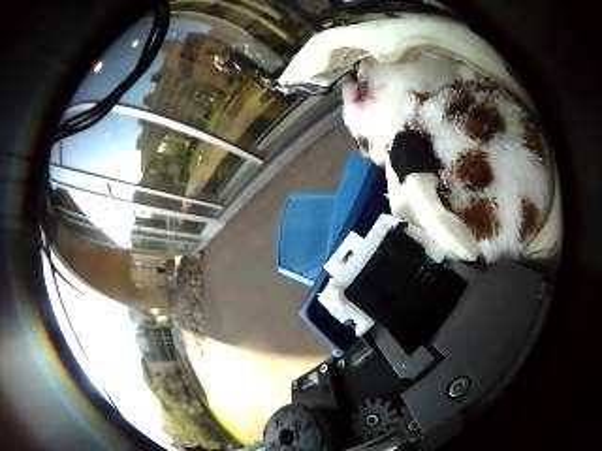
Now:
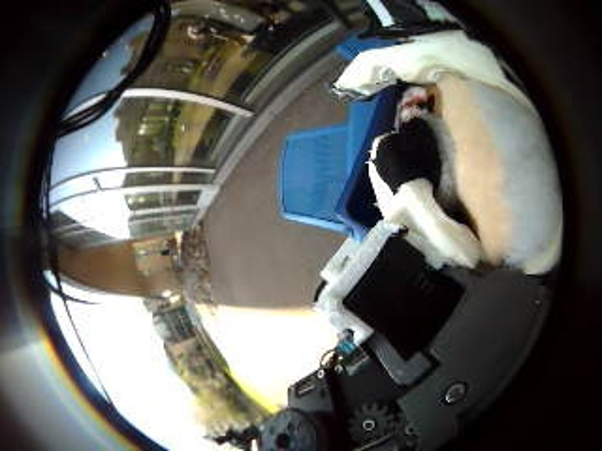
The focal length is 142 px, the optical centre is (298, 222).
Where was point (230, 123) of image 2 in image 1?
[242, 166]
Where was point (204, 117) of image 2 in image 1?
[218, 157]
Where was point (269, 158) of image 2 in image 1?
[274, 205]
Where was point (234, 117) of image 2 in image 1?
[245, 162]
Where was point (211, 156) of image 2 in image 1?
[221, 194]
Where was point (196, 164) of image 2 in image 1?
[205, 198]
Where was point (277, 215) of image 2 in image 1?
[273, 264]
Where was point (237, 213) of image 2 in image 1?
[238, 251]
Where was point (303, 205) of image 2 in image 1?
[296, 263]
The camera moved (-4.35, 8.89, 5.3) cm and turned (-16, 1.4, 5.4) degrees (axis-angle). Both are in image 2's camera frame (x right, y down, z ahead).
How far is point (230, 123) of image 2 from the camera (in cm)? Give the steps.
Same point in image 1: (242, 166)
Lens distortion: too large to triangulate
Depth by eye ≈ 128.4 cm
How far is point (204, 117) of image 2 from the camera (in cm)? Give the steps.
Same point in image 1: (218, 157)
Lens distortion: too large to triangulate
Depth by eye ≈ 106.0 cm
